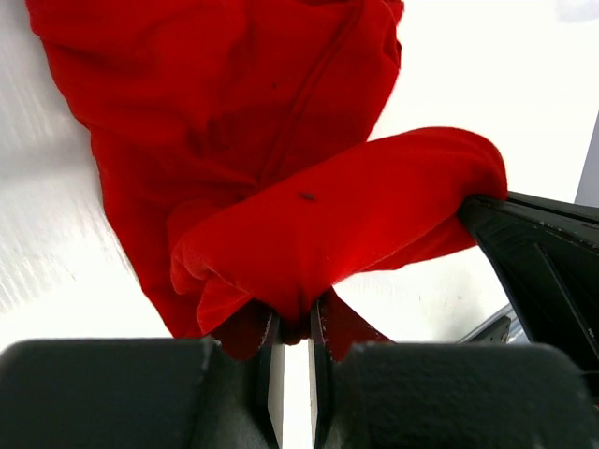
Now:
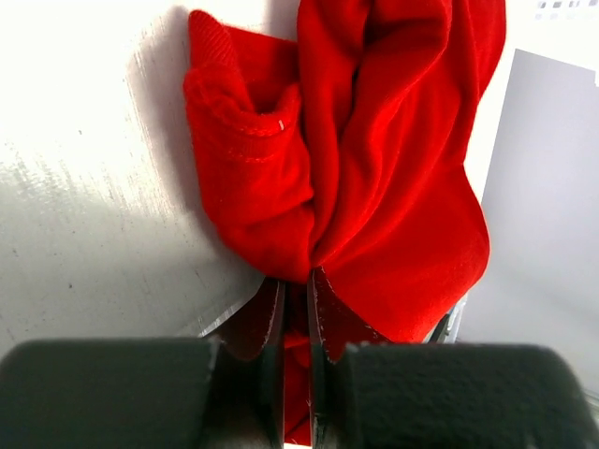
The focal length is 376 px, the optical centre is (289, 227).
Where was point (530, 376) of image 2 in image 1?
on the gripper
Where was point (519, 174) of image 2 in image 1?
out of view
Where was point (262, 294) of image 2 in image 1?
on the gripper
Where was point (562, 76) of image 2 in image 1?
out of view
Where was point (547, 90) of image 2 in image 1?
out of view
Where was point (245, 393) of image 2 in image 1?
on the gripper
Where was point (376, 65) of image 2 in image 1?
out of view
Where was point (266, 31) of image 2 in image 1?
out of view
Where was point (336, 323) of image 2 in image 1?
on the gripper
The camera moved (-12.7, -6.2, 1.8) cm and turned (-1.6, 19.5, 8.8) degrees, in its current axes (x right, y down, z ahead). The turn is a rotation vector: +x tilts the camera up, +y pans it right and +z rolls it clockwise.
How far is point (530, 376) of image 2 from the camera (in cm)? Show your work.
Match in image 1: it moves with the camera, so can't triangulate
Estimated depth ≈ 3.3 cm
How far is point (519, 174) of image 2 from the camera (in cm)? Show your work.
Match in image 1: out of view, so can't triangulate
Estimated depth ≈ 64.8 cm
